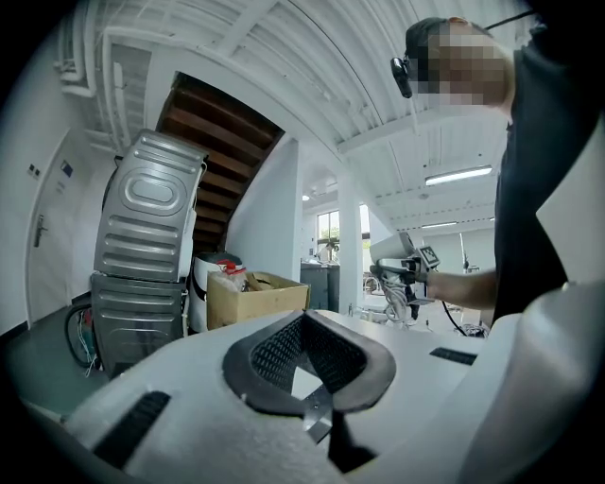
Question: What distance separates point column 326, row 230 from the camera (feet)? Tell me briefly.
Answer: 13.8 feet.

Question: From the camera's point of view, is point column 271, row 282 or the hair dryer located at column 391, row 250 farther away? Answer in a sentence.
Answer: Point column 271, row 282 is farther.

Question: What's the depth of point column 356, row 176 in this frame (feet)? Tell me briefly.
Answer: 6.9 feet, roughly.

Question: Camera distance of point column 268, row 112 (feet)? Tell me briefly.
Answer: Depth: 3.6 feet.

Question: Who's farther from the camera here, point column 342, row 162 or point column 424, row 196? Answer in a sentence.
Answer: Point column 424, row 196 lies farther out.

